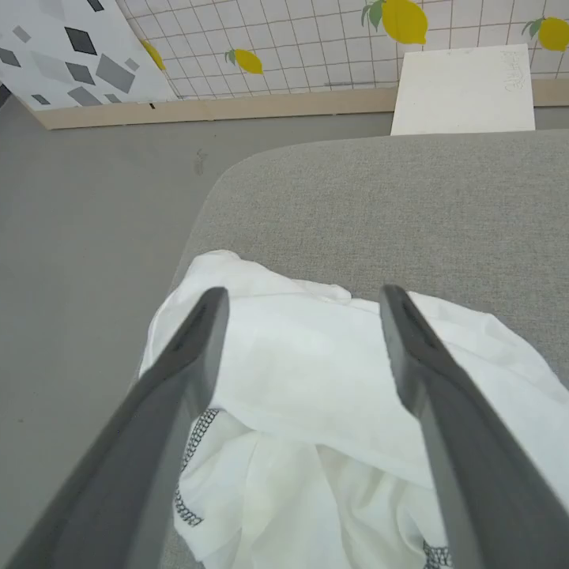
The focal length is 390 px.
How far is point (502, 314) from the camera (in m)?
0.252
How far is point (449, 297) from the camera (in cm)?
26.9
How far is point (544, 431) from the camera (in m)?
0.171
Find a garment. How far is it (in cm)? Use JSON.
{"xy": [307, 495], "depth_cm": 18.4}
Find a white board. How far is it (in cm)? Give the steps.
Location: (465, 93)
Edge pixels: (398, 94), (530, 87)
Size in pixels = sqrt((530 - 398)^2 + (94 - 87)^2) = 132 px
Actual size: about 21.9 cm
Depth = focal length * actual size / size in pixels = 390 * 21.9 / 132 = 64.7 cm
